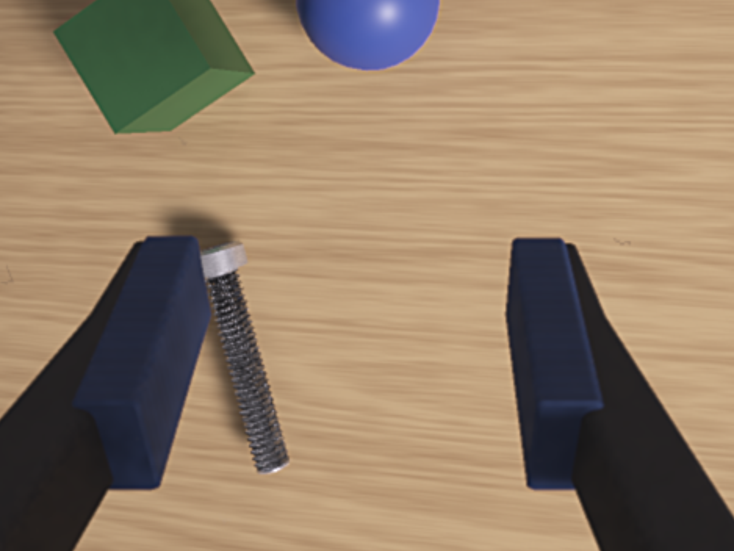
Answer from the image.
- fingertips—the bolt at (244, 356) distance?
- Looks like 13.9 centimeters.
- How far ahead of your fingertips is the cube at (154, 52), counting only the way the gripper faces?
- Around 11.1 centimeters forward.
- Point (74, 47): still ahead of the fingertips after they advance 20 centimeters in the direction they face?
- No
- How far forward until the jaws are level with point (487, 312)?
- Estimated 8.7 centimeters.
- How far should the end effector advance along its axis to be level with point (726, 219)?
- Estimated 9.2 centimeters.
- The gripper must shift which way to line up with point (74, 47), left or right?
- I'd say left.
